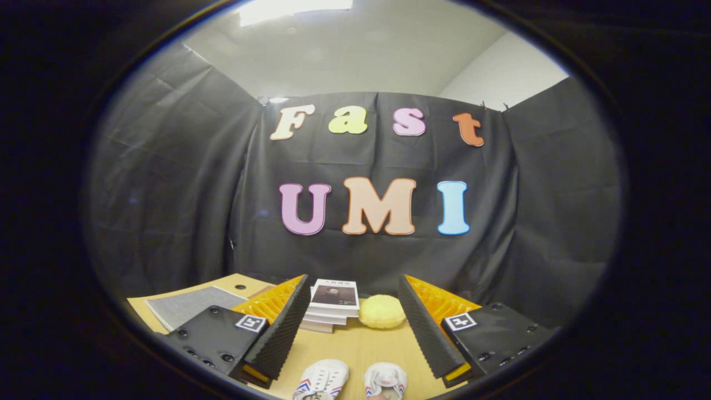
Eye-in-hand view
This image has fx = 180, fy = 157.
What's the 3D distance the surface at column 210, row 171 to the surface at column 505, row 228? 1.786 m
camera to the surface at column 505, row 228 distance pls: 0.811 m
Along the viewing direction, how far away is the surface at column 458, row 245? 0.848 m
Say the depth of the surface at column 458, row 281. 0.821 m
